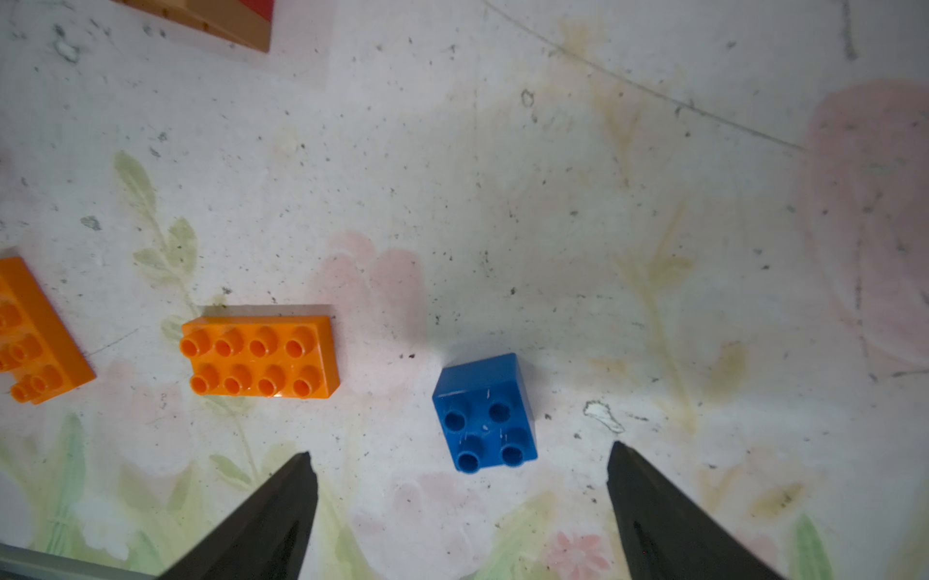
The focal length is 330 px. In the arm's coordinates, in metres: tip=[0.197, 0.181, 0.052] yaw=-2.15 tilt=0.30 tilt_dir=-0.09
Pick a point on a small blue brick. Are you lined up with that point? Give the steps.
Small blue brick: at (479, 395)
Going straight down, the gripper lands at: (469, 427)
Offset right in the image ≈ 0.003 m
Offset up in the image ≈ 0.012 m
Image right, in the arm's axes = (cos(yaw), sin(yaw)) = (cos(-2.15), sin(-2.15)) = (-0.547, -0.837)
Image up, in the arm's axes = (-sin(yaw), cos(yaw)) = (0.837, -0.547)
Move = offset right × image right + offset up × image up = 0.003 × (-0.547, -0.837) + 0.012 × (0.837, -0.547) = (0.008, -0.009) m
New position = tip + move = (0.197, 0.181) + (0.008, -0.009) = (0.205, 0.172) m
Length of the move = √(0.008² + (-0.009)²) = 0.012 m
Lined up (within 0.02 m)? 0.012 < 0.02, so yes
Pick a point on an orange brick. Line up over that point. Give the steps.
Orange brick: at (253, 355)
Going straight down, the gripper lands at: (469, 427)
Offset right in the image ≈ -0.089 m
Offset up in the image ≈ 0.016 m
Image right, in the arm's axes = (cos(yaw), sin(yaw)) = (cos(-2.15), sin(-2.15)) = (-0.547, -0.837)
Image up, in the arm's axes = (-sin(yaw), cos(yaw)) = (0.837, -0.547)
Move = offset right × image right + offset up × image up = -0.089 × (-0.547, -0.837) + 0.016 × (0.837, -0.547) = (0.062, 0.066) m
New position = tip + move = (0.197, 0.181) + (0.062, 0.066) = (0.259, 0.247) m
Length of the move = √(0.062² + 0.066²) = 0.091 m
Lined up to begin with (within 0.02 m)? 0.091 ≥ 0.02, so no
